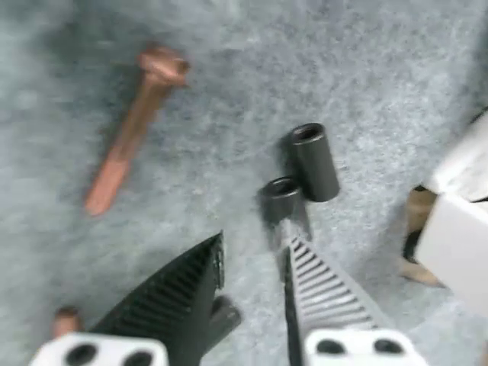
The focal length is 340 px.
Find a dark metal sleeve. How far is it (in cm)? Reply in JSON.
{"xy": [316, 169], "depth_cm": 15.3}
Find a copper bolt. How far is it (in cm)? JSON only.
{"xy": [165, 68], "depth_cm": 12.1}
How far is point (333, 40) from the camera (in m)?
0.145
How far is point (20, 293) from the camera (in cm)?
16.8
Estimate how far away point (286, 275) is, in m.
0.108
